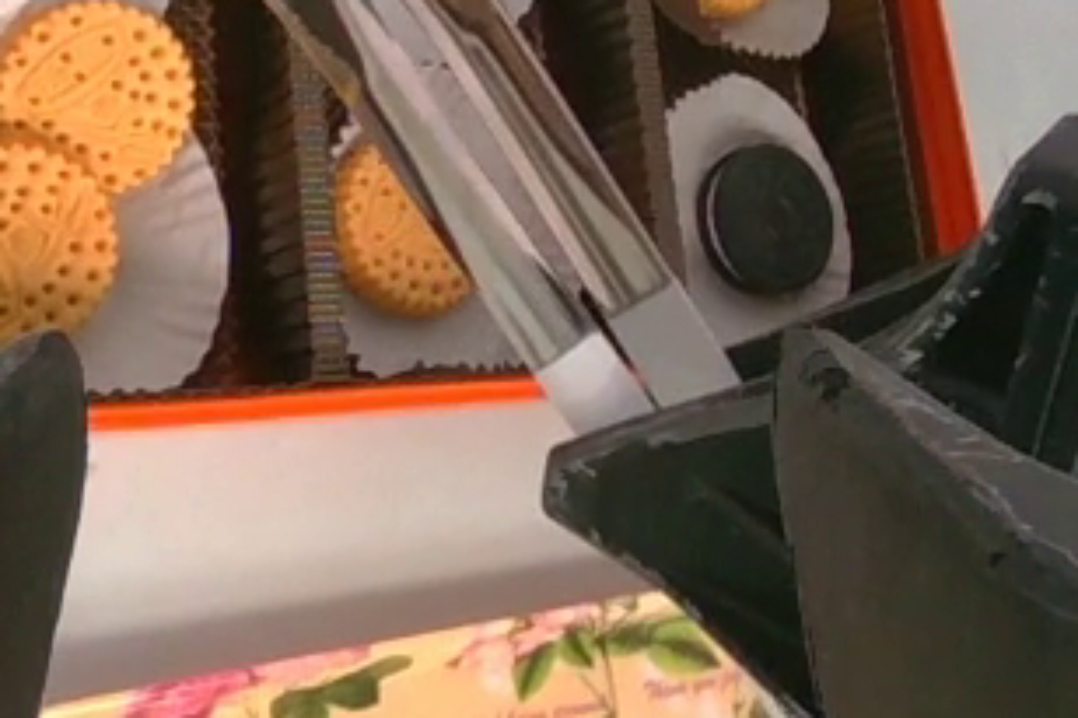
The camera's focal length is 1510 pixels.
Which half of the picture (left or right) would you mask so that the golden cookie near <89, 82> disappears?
left

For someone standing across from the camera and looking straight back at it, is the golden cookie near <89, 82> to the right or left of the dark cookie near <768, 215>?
right

